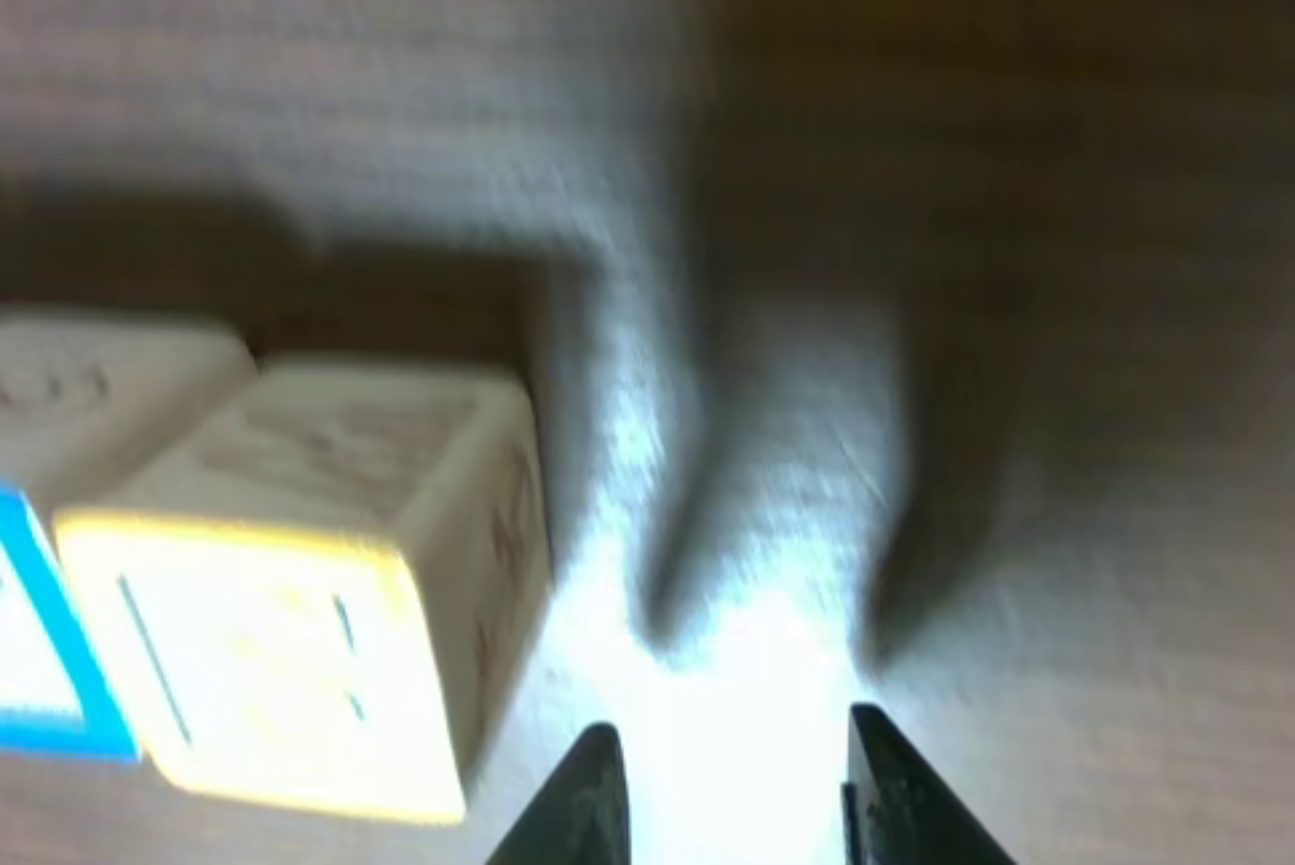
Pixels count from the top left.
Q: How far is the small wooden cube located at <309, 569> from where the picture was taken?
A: About 63 millimeters.
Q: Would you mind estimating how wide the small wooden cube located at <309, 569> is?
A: About 41 millimeters.
